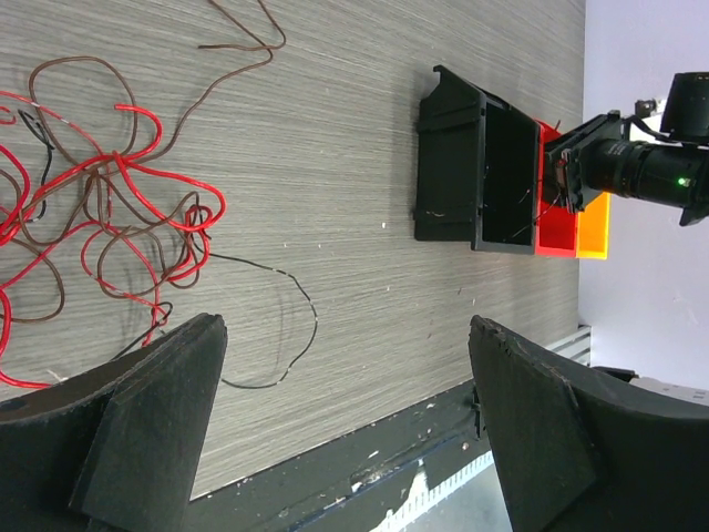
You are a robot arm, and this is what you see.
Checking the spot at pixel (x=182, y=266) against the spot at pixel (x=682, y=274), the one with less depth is the spot at pixel (x=182, y=266).
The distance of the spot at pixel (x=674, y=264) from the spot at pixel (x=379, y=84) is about 61.9 cm.
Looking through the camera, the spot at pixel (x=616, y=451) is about 6.7 cm away.
